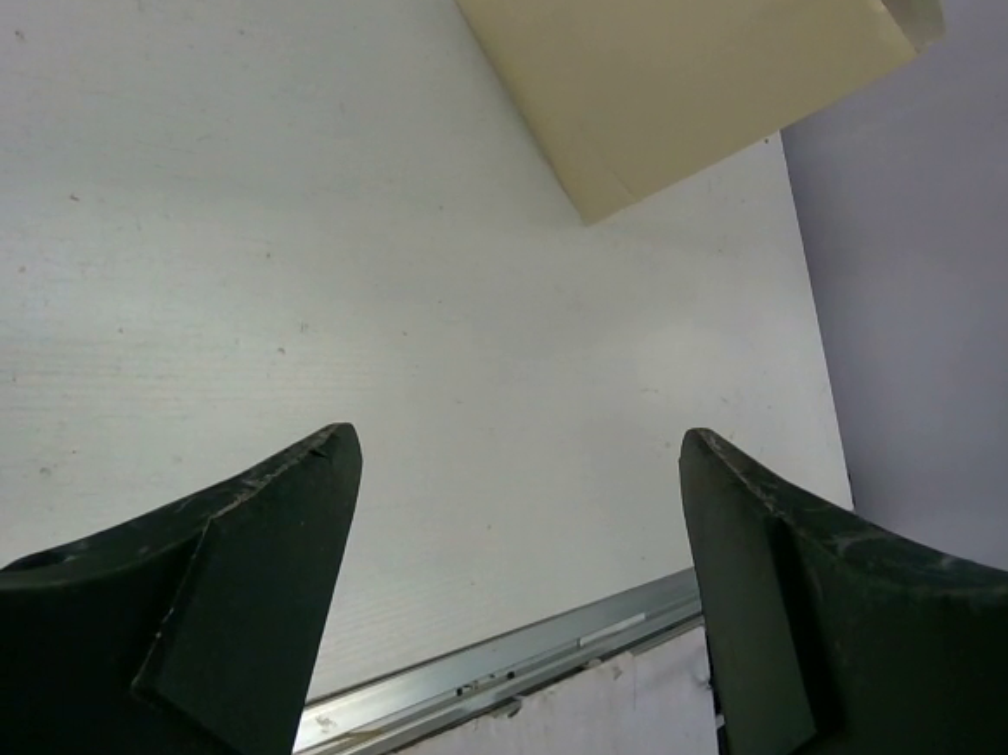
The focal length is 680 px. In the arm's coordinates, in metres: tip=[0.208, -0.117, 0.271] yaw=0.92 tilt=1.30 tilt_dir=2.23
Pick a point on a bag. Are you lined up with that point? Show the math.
Bag: at (684, 56)
Going straight down, the gripper lands at: (176, 515)
Offset right in the picture: about 0.217 m
Offset up in the picture: about 0.301 m
Picture right, in the arm's axes = (cos(yaw), sin(yaw)) = (cos(0.92), sin(0.92)) = (0.606, 0.796)
Picture up, in the arm's axes = (-sin(yaw), cos(yaw)) = (-0.796, 0.606)
Move = offset right * picture right + offset up * picture up = 0.217 * (0.606, 0.796) + 0.301 * (-0.796, 0.606) = (-0.108, 0.355) m
Goal = tip + move = (0.208, -0.117) + (-0.108, 0.355) = (0.100, 0.238) m
Length of the move = sqrt((-0.108)^2 + 0.355^2) = 0.371 m
Lined up (within 0.02 m)? 0.371 >= 0.02, so no
